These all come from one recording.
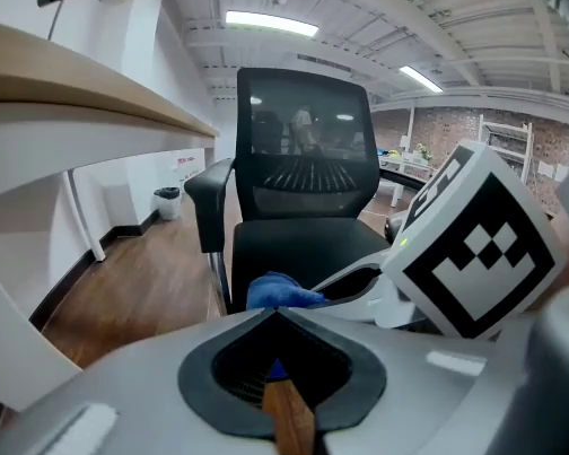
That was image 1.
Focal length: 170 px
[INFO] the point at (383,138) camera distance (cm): 471
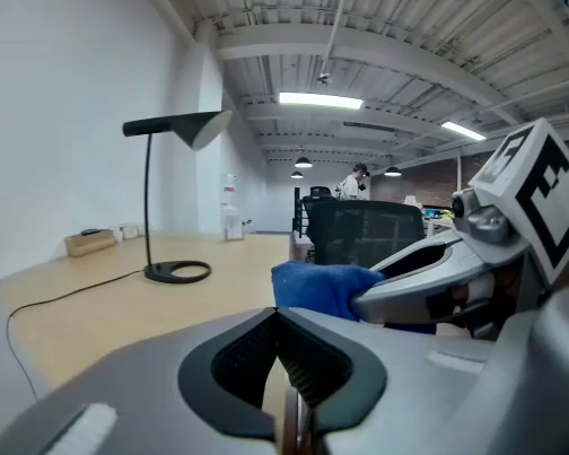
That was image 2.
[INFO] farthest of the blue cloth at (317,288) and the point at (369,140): point at (369,140)
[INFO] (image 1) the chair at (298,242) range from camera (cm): 48
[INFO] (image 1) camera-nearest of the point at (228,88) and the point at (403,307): point at (403,307)
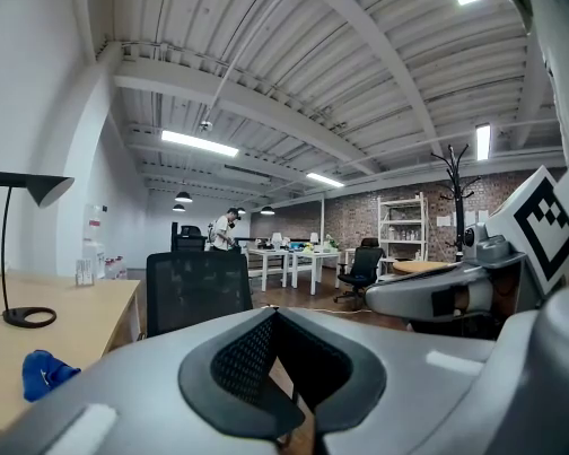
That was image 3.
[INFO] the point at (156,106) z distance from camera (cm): 188
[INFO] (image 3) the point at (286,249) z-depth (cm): 379
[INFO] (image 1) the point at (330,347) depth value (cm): 6
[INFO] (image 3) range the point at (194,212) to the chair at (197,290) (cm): 513
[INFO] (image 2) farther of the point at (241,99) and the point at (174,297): point at (241,99)
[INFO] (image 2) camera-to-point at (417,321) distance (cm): 9
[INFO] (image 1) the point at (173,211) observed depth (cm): 149
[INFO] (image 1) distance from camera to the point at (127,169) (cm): 97
